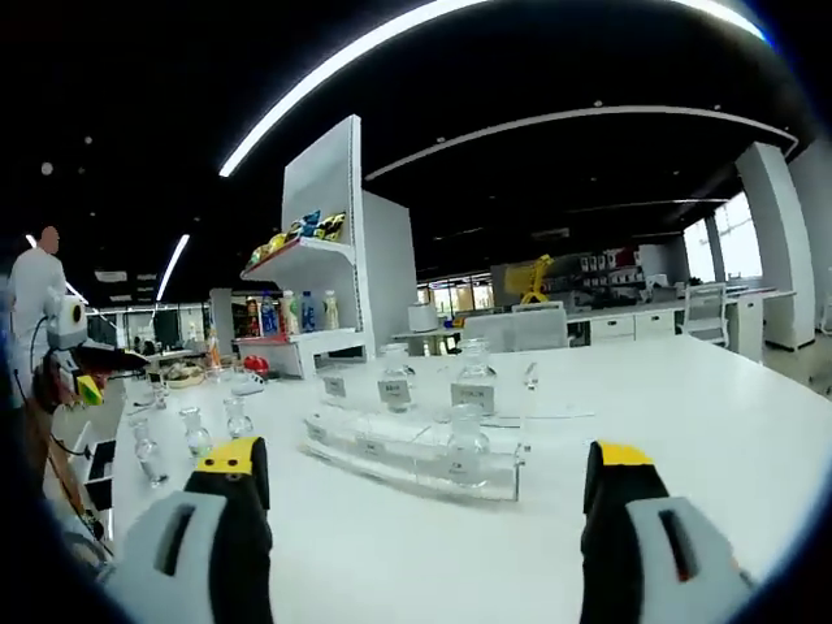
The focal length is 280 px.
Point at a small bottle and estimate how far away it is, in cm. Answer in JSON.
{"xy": [397, 380], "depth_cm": 34.2}
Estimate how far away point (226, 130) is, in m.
1.59
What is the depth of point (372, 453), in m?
0.30
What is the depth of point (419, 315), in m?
2.93
